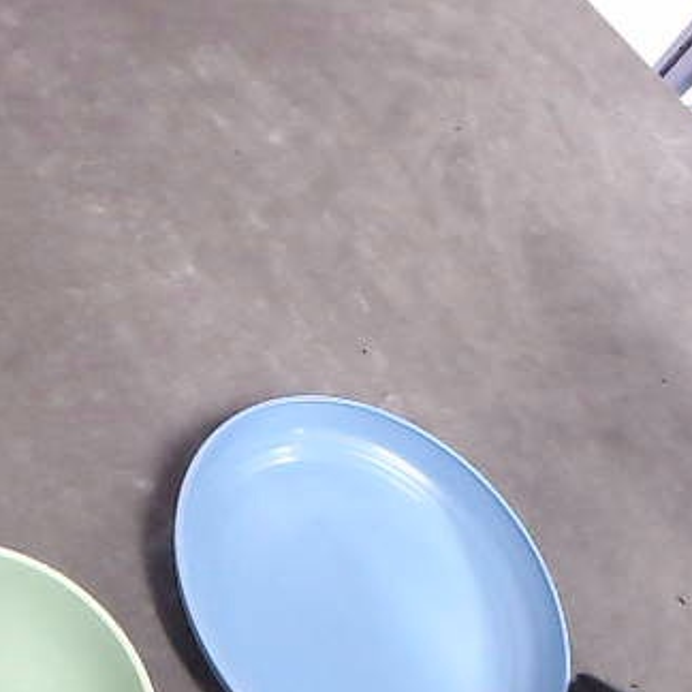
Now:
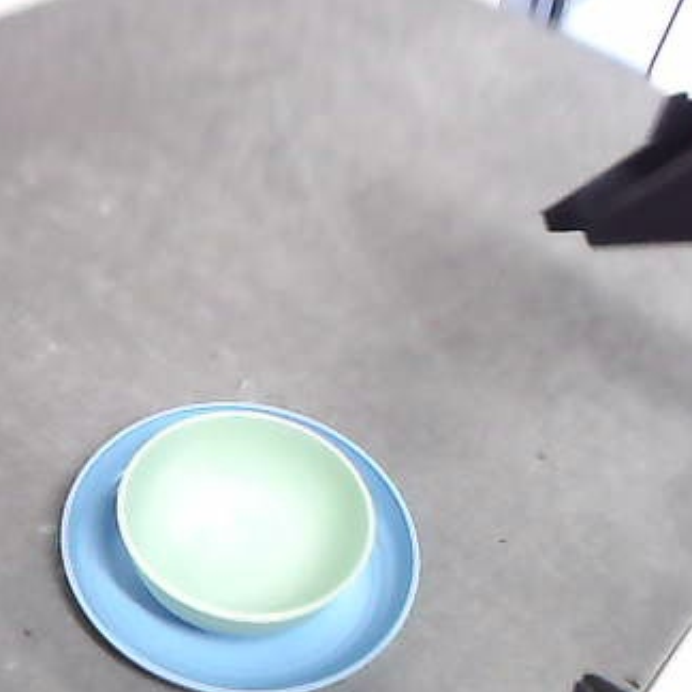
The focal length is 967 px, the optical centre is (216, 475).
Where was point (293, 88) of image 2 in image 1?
[486, 99]
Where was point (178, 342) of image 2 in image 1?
[327, 321]
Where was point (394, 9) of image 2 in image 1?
[591, 64]
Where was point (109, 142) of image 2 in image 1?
[293, 69]
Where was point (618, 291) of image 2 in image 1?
out of view
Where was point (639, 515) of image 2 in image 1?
out of view
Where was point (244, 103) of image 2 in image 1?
[435, 92]
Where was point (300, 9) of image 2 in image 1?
[503, 22]
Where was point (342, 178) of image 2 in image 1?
[521, 213]
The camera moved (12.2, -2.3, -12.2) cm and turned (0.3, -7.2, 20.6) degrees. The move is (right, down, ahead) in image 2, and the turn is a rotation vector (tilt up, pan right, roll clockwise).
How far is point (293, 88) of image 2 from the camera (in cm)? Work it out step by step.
Match in image 1: (486, 99)
Lens distortion: small
With the camera's turn undone = (486, 99) rotated by (-0.3, 7.2, -20.6) degrees = (462, -3)
Parallax in x = 462 - 293 = 169 px
Pixels from centre = 462 - 216 = 246 px
Depth = (focal length * move right - pixels from centre * move ahead) / parallax = (967 * 12.2 - 246 * (-12.2)) / 169 = (11797.4 - (-3001.2)) / 169 = 14798.6 / 169 = 87.6 cm
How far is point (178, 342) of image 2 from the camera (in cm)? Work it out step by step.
Match in image 1: (327, 321)
Lens distortion: small
With the camera's turn undone = (327, 321) rotated by (-0.3, 7.2, -20.6) degrees = (388, 272)
Parallax in x = 388 - 178 = 210 px
Pixels from centre = 388 - 216 = 172 px
Depth = (focal length * move right - pixels from centre * move ahead) / parallax = (967 * 12.2 - 172 * (-12.2)) / 210 = (11797.4 - (-2098.4)) / 210 = 13895.8 / 210 = 66.2 cm
